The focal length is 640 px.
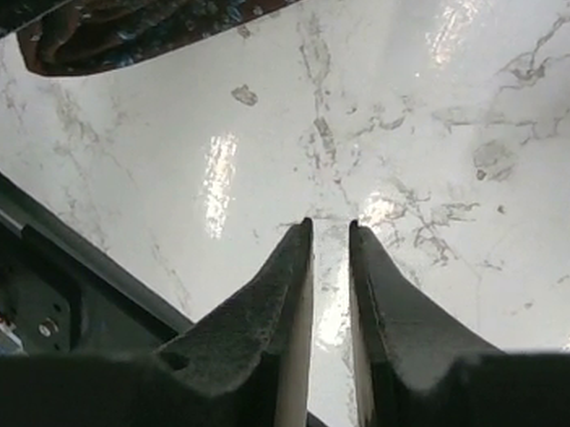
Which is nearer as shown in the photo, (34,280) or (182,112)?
(182,112)

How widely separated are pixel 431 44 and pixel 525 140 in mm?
38

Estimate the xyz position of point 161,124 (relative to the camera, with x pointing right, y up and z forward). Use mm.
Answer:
(-50, 37, 264)

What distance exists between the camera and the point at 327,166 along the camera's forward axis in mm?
223

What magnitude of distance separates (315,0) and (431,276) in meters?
0.101

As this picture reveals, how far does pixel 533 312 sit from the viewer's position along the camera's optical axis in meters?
0.202

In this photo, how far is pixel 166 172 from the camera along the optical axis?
0.279 meters

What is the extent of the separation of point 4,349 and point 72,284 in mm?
144

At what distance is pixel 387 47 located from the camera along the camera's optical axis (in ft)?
0.609

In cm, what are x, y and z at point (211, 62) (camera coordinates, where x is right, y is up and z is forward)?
(-2.6, 5.5, 23.0)

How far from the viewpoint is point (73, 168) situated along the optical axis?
1.052 feet

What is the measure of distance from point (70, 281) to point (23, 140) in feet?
0.281

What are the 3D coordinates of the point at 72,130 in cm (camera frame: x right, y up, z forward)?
(-10.0, 4.0, 30.6)

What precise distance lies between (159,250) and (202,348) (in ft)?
0.767

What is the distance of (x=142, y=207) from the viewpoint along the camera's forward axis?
11.91 inches

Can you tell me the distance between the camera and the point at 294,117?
0.221 meters

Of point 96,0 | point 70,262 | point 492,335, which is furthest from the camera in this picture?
point 70,262

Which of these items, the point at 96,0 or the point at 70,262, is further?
the point at 70,262

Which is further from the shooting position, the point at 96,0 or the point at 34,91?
the point at 34,91

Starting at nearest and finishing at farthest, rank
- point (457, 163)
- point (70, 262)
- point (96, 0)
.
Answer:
1. point (96, 0)
2. point (457, 163)
3. point (70, 262)

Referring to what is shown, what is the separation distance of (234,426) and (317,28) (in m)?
0.167

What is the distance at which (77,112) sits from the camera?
0.296 meters

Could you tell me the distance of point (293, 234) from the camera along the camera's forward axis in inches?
5.41
